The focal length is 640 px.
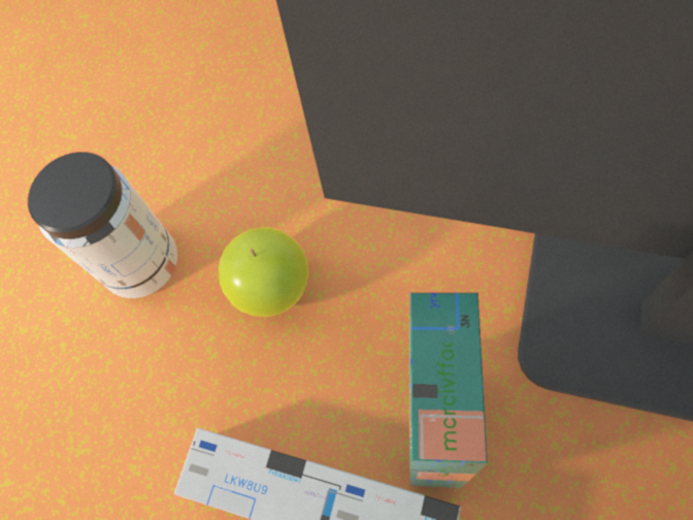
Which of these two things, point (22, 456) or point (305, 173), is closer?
point (22, 456)

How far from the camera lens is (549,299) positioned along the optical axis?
49.8 centimetres

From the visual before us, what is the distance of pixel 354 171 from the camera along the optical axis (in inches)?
16.34

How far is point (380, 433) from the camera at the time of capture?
1.568ft

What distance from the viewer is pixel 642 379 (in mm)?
469

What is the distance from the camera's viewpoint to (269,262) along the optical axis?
47.1cm

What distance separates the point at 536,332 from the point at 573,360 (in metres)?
0.032

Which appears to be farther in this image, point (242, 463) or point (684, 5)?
point (242, 463)

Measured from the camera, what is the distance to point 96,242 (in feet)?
1.441

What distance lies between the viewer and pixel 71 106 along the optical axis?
0.630m

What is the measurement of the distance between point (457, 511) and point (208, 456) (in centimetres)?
17.3

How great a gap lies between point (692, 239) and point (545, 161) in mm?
115

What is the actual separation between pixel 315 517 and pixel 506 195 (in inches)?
9.60

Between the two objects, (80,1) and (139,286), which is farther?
(80,1)

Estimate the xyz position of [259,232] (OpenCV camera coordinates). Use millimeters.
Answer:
(-67, -21, 487)

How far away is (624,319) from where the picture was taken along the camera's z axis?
487mm

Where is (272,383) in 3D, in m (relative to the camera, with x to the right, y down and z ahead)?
(-0.058, 0.097, 0.500)

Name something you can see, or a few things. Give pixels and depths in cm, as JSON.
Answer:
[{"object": "jar", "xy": [102, 224], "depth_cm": 43.2}, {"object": "box", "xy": [293, 486], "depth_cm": 43.2}]
